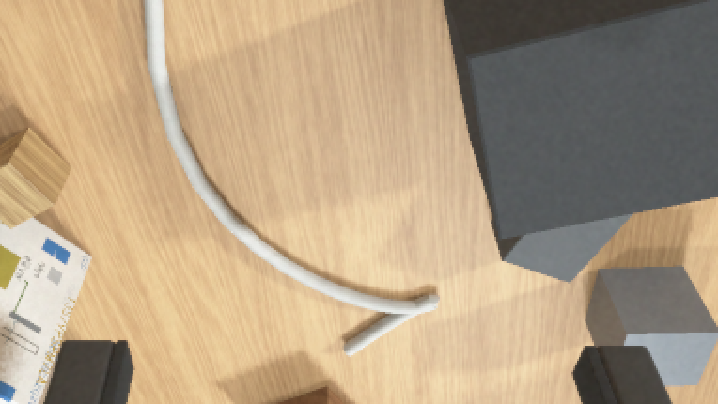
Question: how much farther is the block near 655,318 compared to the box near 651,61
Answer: 10.7 centimeters

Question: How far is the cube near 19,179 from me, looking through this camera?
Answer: 23.9 centimeters

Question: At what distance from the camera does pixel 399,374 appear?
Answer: 35.1 centimeters

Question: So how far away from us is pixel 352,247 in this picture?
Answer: 29.6 centimeters

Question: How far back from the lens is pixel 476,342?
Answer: 33.8 centimeters

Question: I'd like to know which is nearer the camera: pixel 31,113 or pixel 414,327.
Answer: Pixel 31,113

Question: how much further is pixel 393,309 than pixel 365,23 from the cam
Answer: 8.1 centimeters

